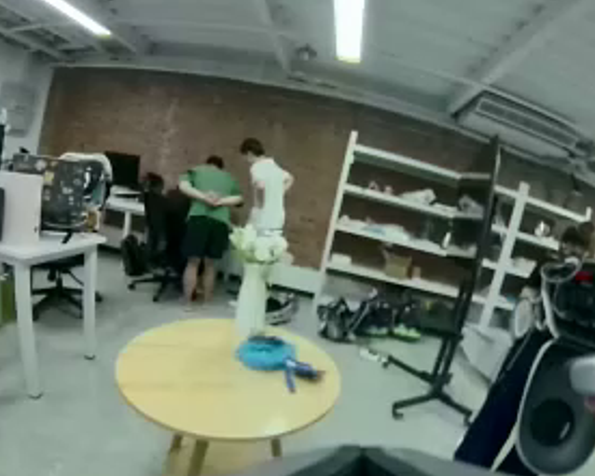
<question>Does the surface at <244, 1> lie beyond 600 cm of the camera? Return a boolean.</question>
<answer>False</answer>
